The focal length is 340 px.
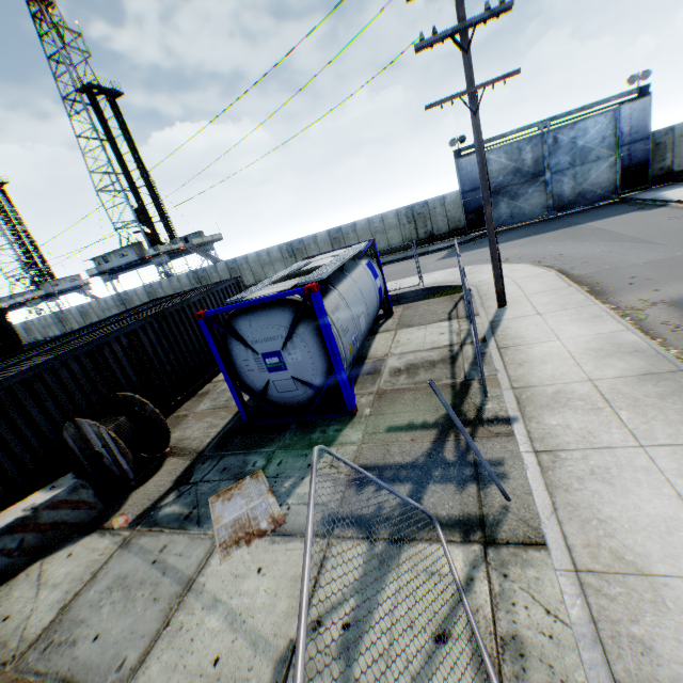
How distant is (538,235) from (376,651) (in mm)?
22330

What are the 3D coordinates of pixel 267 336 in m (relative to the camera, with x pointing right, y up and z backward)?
(-1.60, 0.10, -7.37)

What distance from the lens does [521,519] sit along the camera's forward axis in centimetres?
429

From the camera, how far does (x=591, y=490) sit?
4.37 m

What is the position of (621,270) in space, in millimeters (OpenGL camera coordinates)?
(9382, 2377, -11438)

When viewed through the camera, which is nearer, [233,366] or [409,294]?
[233,366]

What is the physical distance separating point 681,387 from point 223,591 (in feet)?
25.0

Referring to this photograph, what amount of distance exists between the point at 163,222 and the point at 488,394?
51111mm

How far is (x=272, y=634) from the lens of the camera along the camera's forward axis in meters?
3.88

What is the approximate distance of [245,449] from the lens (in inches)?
298

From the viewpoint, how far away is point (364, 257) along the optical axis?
12.0 m

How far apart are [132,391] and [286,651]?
8141mm

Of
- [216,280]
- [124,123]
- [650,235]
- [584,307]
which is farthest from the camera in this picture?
[124,123]

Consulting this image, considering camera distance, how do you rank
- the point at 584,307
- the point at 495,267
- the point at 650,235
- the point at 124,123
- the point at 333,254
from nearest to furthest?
the point at 584,307, the point at 495,267, the point at 333,254, the point at 650,235, the point at 124,123

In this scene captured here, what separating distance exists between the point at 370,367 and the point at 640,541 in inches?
258

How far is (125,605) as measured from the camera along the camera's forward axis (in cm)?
478

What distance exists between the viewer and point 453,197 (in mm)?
26125

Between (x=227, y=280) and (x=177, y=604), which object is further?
(x=227, y=280)

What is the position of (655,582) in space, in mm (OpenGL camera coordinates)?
(3049, -2334, -3312)

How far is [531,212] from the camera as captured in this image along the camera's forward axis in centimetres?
2517

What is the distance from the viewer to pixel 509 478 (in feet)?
16.0

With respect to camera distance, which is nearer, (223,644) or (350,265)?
(223,644)

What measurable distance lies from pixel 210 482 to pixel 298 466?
1870 millimetres
